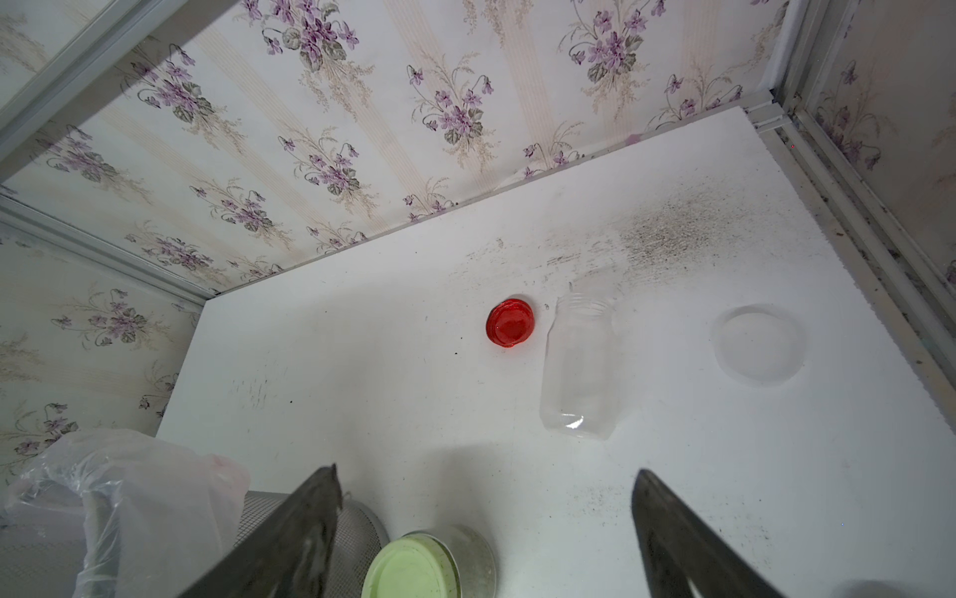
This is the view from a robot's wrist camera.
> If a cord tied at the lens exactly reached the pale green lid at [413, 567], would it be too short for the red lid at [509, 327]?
Yes
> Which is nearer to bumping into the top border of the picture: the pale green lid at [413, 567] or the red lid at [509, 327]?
The red lid
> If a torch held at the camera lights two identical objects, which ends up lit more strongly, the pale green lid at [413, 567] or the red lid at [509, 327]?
The pale green lid
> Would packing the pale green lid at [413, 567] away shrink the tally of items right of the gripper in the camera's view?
No
